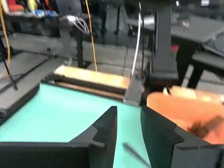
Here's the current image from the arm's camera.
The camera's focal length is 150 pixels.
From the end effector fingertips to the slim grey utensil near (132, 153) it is 26.9cm.
